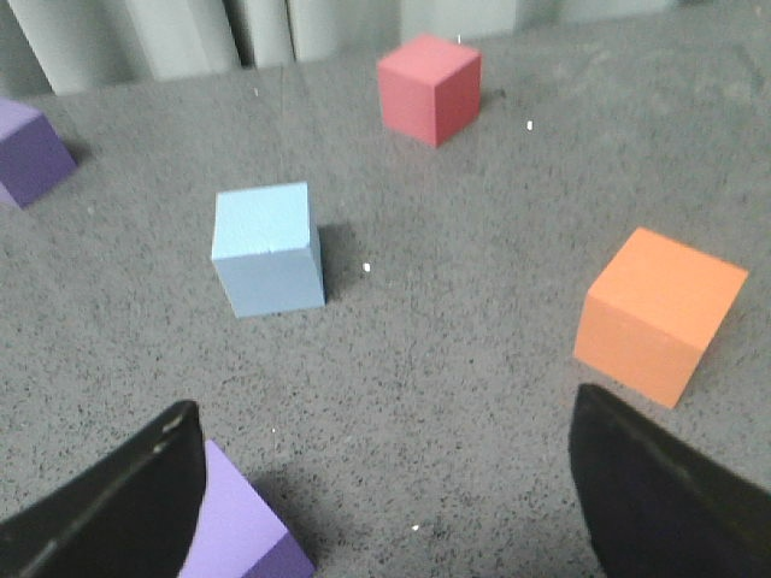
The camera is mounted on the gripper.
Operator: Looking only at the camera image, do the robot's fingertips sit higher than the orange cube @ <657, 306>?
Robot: No.
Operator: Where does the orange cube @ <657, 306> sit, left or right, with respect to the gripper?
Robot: Right, no doubt.
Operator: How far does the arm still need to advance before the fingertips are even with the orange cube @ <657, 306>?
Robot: 177 mm or so.
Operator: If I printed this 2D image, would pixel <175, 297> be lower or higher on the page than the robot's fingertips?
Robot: Pixel <175, 297> is higher in the 2D image.
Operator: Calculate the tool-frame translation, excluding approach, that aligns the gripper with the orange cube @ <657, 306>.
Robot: You'd move 133 mm to the right and 49 mm down.
